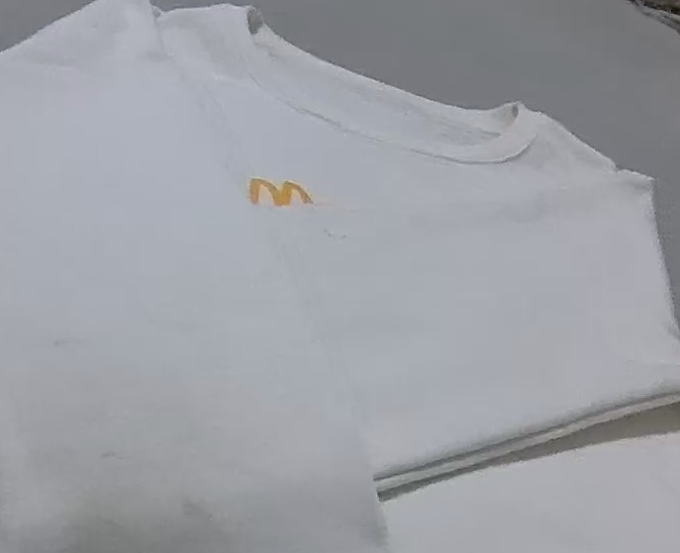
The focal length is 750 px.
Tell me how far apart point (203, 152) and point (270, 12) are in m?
0.20

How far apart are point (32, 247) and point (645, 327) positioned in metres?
0.20

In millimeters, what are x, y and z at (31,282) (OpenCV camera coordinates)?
(-82, 0, 191)

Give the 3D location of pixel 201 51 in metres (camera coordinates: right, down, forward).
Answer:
(-0.060, -0.105, 0.333)

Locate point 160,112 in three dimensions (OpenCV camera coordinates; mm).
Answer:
(-65, -63, 275)

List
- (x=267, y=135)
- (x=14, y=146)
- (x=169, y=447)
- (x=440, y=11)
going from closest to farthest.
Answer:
(x=169, y=447)
(x=14, y=146)
(x=267, y=135)
(x=440, y=11)

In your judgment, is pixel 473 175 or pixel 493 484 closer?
pixel 493 484

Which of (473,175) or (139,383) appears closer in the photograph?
(139,383)

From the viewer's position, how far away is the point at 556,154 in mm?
346

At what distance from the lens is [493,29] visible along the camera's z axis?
0.52 metres

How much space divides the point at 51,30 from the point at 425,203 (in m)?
0.18

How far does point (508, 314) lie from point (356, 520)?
0.332 feet

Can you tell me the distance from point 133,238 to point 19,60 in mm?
126

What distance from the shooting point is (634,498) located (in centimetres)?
19.8

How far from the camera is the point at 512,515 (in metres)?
0.18

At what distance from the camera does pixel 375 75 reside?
15.17 inches

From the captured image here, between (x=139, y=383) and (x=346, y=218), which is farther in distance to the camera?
(x=346, y=218)

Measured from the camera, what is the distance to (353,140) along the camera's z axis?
0.31m

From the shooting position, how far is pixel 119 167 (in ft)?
0.79

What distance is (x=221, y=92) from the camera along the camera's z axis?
309mm

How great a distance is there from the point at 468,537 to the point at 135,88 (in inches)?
8.24

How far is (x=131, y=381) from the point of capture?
175mm

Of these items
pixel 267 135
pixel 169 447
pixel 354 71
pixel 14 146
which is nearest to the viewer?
pixel 169 447
